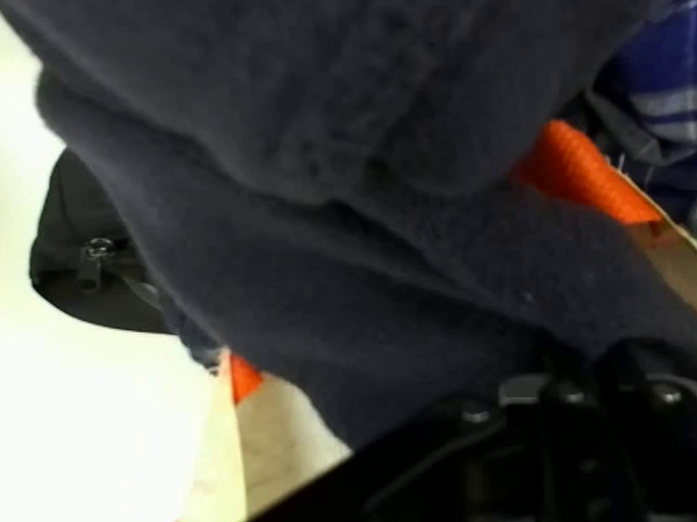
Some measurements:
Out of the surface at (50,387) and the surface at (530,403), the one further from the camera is the surface at (50,387).
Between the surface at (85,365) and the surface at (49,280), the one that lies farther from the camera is the surface at (85,365).
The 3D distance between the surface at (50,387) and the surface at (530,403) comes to 36.6 centimetres.
